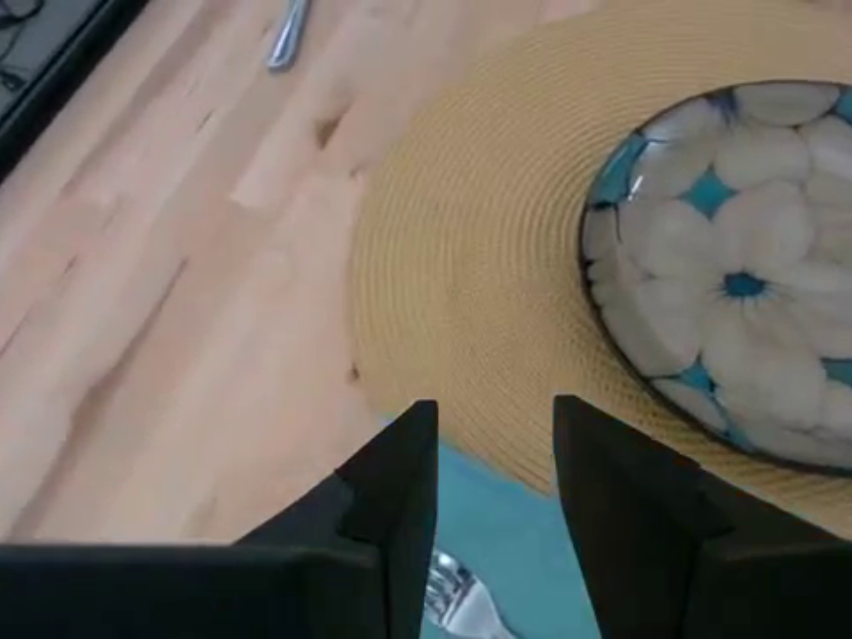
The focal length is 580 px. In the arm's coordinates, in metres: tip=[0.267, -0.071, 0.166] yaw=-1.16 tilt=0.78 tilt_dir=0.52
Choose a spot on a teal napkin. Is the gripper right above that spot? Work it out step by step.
Teal napkin: at (503, 533)
Going straight down, the gripper lands at: (507, 516)
Offset right in the image ≈ -0.003 m
Offset up in the image ≈ -0.006 m
Image right, in the arm's axes = (cos(yaw), sin(yaw)) = (cos(-1.16), sin(-1.16)) = (0.399, -0.917)
Image up, in the arm's axes = (-sin(yaw), cos(yaw)) = (0.917, 0.399)
Move = offset right × image right + offset up × image up = -0.003 × (0.399, -0.917) + (-0.006) × (0.917, 0.399) = (-0.007, 0.000) m
Target = tip + move = (0.267, -0.071) + (-0.007, 0.000) = (0.260, -0.071) m
Length of the move = √((-0.007)² + 0.000²) = 0.007 m
Lined up (within 0.02 m)? 0.007 < 0.02, so yes
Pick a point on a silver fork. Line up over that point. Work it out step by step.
Silver fork: at (460, 609)
Going straight down, the gripper lands at: (507, 516)
Offset right in the image ≈ -0.023 m
Offset up in the image ≈ -0.037 m
Image right, in the arm's axes = (cos(yaw), sin(yaw)) = (cos(-1.16), sin(-1.16)) = (0.399, -0.917)
Image up, in the arm's axes = (-sin(yaw), cos(yaw)) = (0.917, 0.399)
Move = offset right × image right + offset up × image up = -0.023 × (0.399, -0.917) + (-0.037) × (0.917, 0.399) = (-0.043, 0.006) m
Target = tip + move = (0.267, -0.071) + (-0.043, 0.006) = (0.224, -0.065) m
Length of the move = √((-0.043)² + 0.006²) = 0.043 m
Lined up to begin with (within 0.02 m)? 0.043 ≥ 0.02, so no
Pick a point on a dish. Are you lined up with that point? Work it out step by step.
Dish: at (796, 220)
Going straight down, the gripper lands at: (507, 516)
Offset right in the image ≈ 0.156 m
Offset up in the image ≈ 0.144 m
Image right, in the arm's axes = (cos(yaw), sin(yaw)) = (cos(-1.16), sin(-1.16)) = (0.399, -0.917)
Image up, in the arm's axes = (-sin(yaw), cos(yaw)) = (0.917, 0.399)
Move = offset right × image right + offset up × image up = 0.156 × (0.399, -0.917) + 0.144 × (0.917, 0.399) = (0.194, -0.086) m
Target = tip + move = (0.267, -0.071) + (0.194, -0.086) = (0.461, -0.157) m
Length of the move = √(0.194² + (-0.086)²) = 0.212 m
Lined up (within 0.02 m)? 0.212 ≥ 0.02, so no
